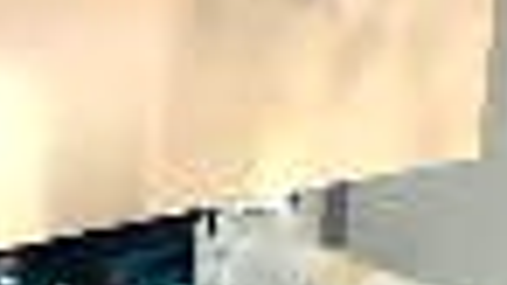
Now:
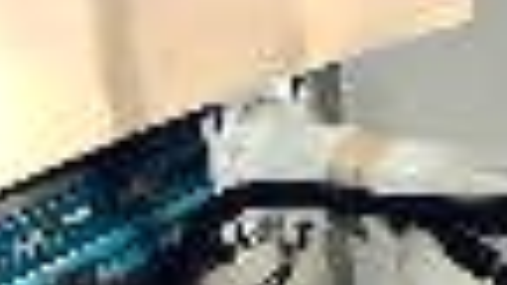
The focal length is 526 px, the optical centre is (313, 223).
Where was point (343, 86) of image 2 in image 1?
[346, 208]
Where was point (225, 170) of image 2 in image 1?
[210, 275]
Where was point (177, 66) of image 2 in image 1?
[179, 169]
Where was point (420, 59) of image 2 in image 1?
[419, 195]
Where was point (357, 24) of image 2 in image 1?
[362, 153]
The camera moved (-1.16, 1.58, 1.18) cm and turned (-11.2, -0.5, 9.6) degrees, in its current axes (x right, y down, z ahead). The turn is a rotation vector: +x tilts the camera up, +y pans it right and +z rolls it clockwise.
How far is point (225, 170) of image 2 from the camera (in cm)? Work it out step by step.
In image 1: (210, 275)
Lens distortion: small
With the camera's turn undone = (210, 275) rotated by (11.2, 0.5, -9.6) degrees = (217, 188)
Parallax in y = 188 - 170 = 18 px
Pixels from centre = 188 - 223 = -35 px
Depth = (focal length * move down - pixels from centre * move ahead) / parallax = (526 * 1.58 - (-35) * 1.18) / 18 = (831.08 - (-41.3)) / 18 = 872.38 / 18 = 48.5 cm
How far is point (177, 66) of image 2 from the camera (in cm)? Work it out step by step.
In image 1: (179, 169)
Lens distortion: too large to triangulate
Estimated depth: about 38.4 cm
